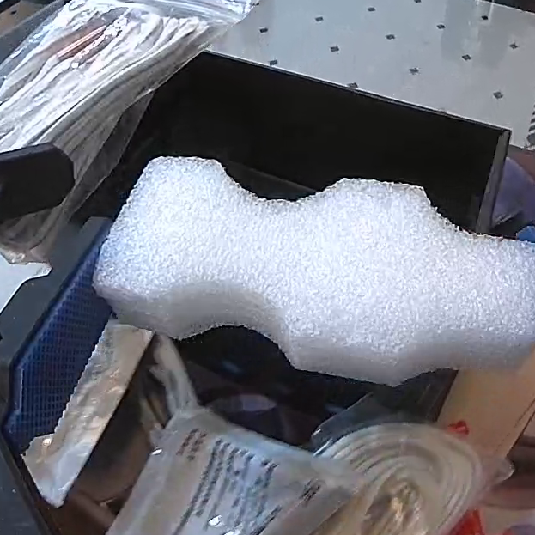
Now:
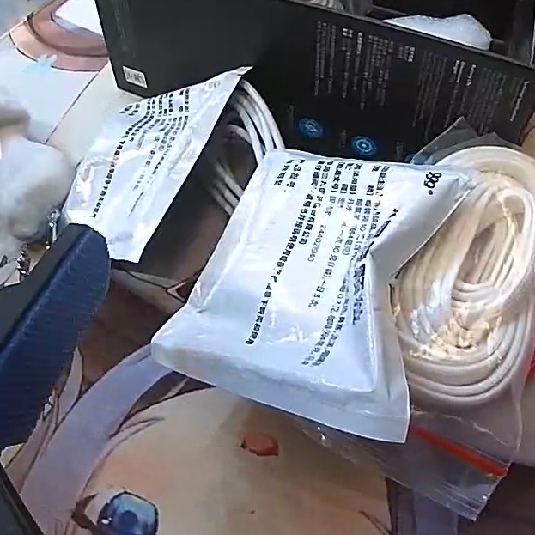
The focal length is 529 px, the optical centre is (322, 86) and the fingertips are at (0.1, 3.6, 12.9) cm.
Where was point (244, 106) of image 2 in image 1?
[162, 353]
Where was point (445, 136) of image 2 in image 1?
[352, 412]
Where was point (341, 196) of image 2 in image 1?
[233, 481]
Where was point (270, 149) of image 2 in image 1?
[182, 406]
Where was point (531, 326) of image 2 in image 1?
out of view
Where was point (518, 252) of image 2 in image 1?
out of view
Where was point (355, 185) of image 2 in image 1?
[245, 474]
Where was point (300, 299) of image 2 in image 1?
out of view
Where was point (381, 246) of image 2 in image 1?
out of view
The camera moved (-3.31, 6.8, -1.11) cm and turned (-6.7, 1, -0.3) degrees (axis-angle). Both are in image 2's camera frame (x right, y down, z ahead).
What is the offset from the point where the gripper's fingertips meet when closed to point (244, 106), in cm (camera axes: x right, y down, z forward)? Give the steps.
Same point in image 1: (162, 353)
Lens distortion: too large to triangulate
Depth by eye ≈ 18.3 cm
Right of the camera = (x − centre x) × depth / focal length = (244 − 322) × 18.3 / 529 = -2.7 cm
Down from the camera = (y − centre y) × depth / focal length = (106 − 86) × 18.3 / 529 = 0.7 cm
From the fingertips = (right, down, depth) − fingertips = (-2.7, 0.7, 18.3) − (0.1, 3.6, 12.9) = (-2.8, -2.9, 5.4) cm
Between the fingers? no
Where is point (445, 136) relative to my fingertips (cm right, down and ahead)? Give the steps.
Same point in image 1: (352, 412)
Lens distortion: too large to triangulate
Depth by eye ≈ 16.3 cm
Right of the camera = (x − centre x) × depth / focal length = (445 − 322) × 16.3 / 529 = 3.8 cm
Down from the camera = (y − centre y) × depth / focal length = (136 − 86) × 16.3 / 529 = 1.5 cm
From the fingertips = (right, down, depth) − fingertips = (3.8, 1.5, 16.3) − (0.1, 3.6, 12.9) = (3.7, -2.1, 3.4) cm
Between the fingers? no
